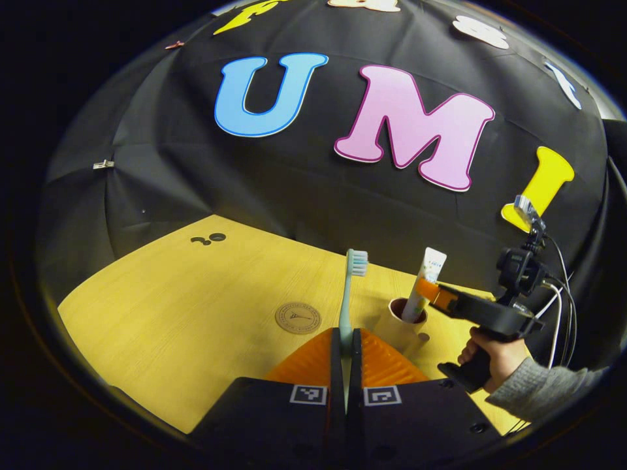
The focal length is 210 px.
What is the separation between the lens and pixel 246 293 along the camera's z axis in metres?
0.427

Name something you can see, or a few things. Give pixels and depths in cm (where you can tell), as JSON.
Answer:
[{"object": "coaster", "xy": [298, 318], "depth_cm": 39.0}, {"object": "worktop", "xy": [192, 307], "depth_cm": 34.2}, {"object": "toothpaste", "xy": [432, 266]}, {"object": "cup", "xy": [396, 325], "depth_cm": 29.4}, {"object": "toothbrush", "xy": [345, 317]}]

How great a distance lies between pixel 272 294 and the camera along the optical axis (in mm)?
446

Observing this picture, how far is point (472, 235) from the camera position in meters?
0.485

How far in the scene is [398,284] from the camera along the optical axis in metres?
0.566

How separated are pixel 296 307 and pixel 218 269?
0.733 feet

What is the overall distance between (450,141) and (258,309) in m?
0.617

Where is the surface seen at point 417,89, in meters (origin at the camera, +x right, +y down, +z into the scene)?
(0.224, -0.407, 0.339)

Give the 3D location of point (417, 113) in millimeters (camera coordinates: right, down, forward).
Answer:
(230, -333, 373)

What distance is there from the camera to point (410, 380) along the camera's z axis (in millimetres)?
66

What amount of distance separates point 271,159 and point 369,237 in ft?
1.252

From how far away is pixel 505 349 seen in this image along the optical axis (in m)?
0.114

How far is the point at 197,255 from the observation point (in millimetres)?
505

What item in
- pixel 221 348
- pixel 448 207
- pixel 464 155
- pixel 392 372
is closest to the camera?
pixel 392 372

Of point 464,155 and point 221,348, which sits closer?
point 221,348

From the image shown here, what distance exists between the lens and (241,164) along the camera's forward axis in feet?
1.908

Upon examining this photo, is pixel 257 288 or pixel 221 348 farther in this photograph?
pixel 257 288

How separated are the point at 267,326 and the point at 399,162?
50.4 centimetres
